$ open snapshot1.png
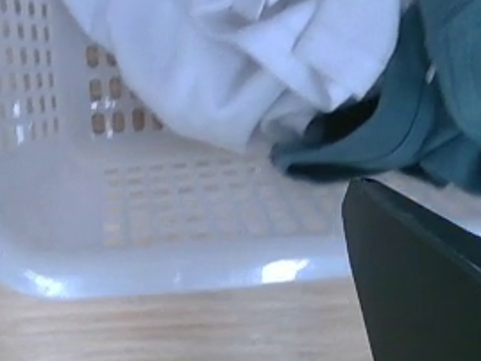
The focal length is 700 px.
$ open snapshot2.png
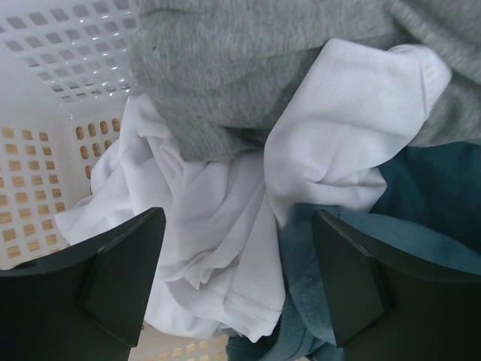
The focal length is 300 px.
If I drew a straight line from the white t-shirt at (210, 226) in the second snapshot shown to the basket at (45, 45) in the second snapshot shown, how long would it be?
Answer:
13.9 cm or so.
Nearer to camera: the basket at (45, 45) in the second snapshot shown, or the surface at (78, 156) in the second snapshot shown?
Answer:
It looks like the basket at (45, 45) in the second snapshot shown is nearer.
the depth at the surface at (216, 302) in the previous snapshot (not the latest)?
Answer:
That's 35.4 cm.
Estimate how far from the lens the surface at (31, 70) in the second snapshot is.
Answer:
Roughly 17.8 cm.
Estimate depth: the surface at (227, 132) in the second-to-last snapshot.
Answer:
Roughly 30.3 cm from the viewpoint.
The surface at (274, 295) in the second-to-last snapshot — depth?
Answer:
The surface at (274, 295) in the second-to-last snapshot sits about 35.8 cm away.
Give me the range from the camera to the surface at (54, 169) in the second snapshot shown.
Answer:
It's 21.2 cm away.
